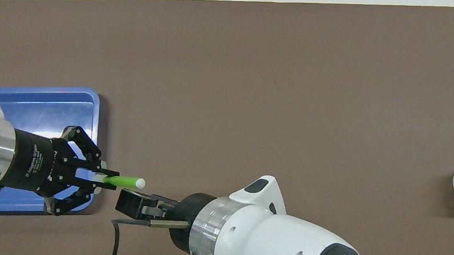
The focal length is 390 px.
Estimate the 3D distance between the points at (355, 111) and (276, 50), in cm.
23.2
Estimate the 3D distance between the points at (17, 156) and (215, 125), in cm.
44.7
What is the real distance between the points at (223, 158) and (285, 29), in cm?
33.8
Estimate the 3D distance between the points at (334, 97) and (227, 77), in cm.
25.1
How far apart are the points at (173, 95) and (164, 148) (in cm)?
12.4
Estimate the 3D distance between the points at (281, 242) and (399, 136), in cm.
62.1
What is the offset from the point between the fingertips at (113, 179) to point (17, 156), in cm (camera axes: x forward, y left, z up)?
-16.2, 5.3, 3.9
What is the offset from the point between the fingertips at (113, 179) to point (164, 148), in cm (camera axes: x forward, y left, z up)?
22.7, -2.2, 5.5
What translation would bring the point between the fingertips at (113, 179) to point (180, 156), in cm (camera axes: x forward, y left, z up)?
22.7, -5.7, 3.7
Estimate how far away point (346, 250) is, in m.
0.348
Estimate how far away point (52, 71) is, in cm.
89.9
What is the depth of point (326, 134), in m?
0.889
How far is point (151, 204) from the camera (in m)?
0.474
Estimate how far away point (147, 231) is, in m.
0.853
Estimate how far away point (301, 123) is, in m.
0.894
